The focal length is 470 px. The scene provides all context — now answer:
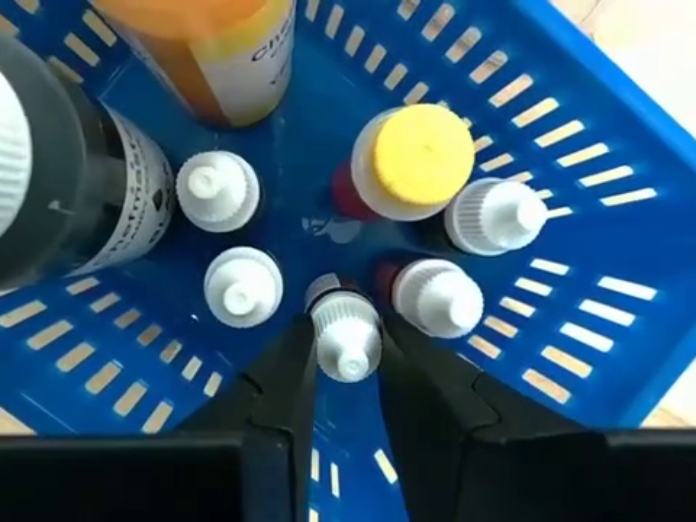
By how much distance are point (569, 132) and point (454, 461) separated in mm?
77

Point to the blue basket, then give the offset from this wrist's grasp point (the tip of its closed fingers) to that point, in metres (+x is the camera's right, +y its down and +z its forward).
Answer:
(661, 276), offset (0.064, -0.015, -0.006)

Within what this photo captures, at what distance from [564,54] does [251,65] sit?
0.06m

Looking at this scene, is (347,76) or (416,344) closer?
(416,344)

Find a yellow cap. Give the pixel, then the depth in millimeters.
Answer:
(422, 151), 73 millimeters

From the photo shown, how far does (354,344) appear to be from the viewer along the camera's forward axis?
9.3cm

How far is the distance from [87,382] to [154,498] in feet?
0.22

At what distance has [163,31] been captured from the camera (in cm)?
6.2

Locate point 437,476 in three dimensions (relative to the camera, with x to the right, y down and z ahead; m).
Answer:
(0.013, 0.032, 0.070)

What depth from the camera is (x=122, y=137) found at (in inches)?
2.99

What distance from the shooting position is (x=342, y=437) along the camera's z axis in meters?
0.14

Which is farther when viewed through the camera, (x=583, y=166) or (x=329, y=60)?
(x=329, y=60)

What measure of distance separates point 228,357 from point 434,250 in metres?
0.07

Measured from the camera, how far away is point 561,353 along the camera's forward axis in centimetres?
11.7

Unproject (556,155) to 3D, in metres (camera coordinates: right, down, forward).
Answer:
(0.047, -0.024, 0.110)

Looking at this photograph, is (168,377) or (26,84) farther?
(168,377)

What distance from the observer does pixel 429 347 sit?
8.7cm

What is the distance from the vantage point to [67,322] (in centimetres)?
9.9

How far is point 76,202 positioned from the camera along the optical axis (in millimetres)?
58
